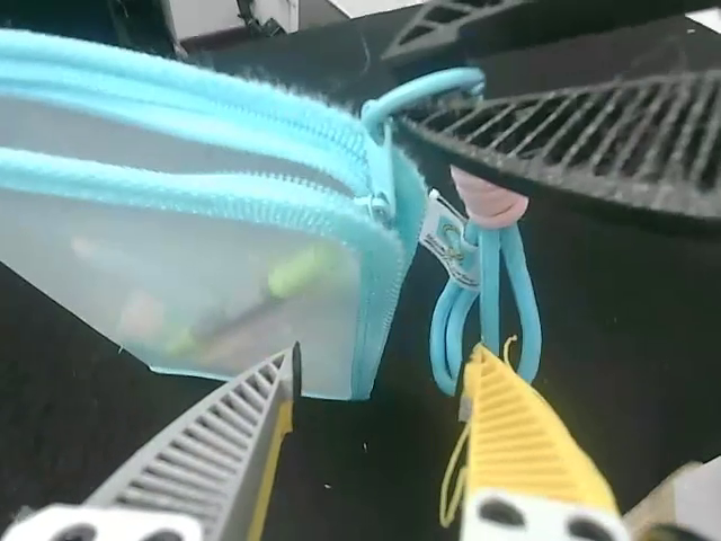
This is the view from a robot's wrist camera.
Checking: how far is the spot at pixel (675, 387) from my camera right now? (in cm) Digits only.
30
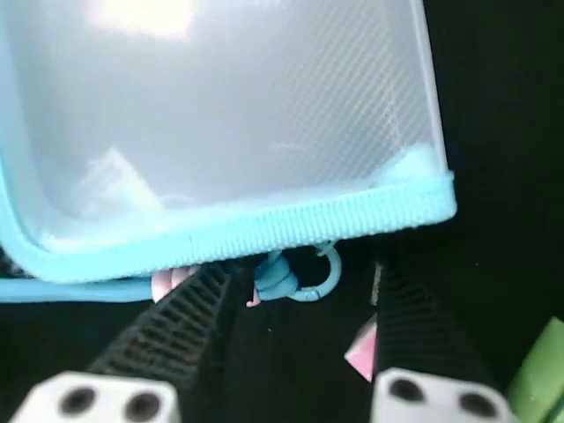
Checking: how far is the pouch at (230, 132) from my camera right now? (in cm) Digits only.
12
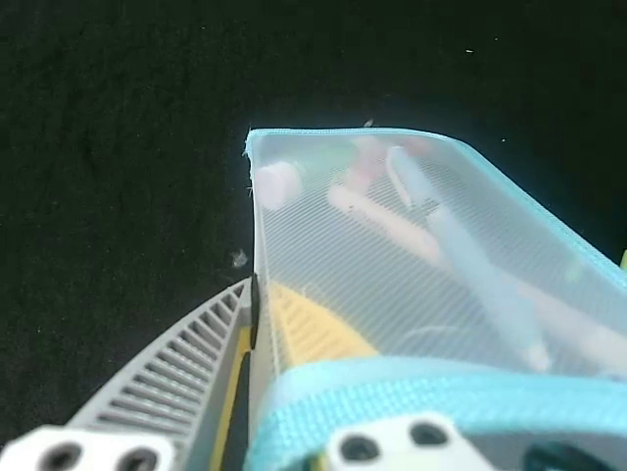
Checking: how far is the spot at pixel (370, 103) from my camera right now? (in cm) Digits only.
25
